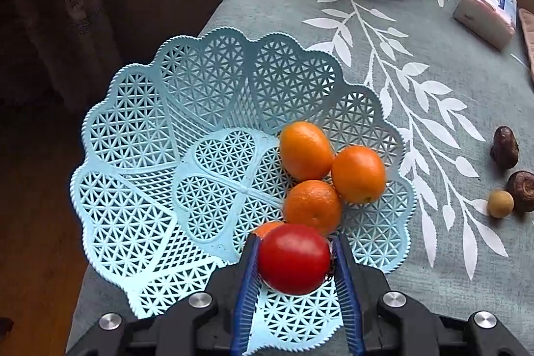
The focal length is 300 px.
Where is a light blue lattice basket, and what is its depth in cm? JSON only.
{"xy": [181, 171], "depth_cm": 21.2}
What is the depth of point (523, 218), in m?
0.24
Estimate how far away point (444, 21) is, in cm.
34.4
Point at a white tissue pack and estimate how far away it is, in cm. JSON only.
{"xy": [484, 9], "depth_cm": 31.2}
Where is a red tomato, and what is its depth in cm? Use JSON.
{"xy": [293, 255], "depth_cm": 10.4}
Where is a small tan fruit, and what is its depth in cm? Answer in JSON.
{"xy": [500, 202], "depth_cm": 22.7}
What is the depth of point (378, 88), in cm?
27.7
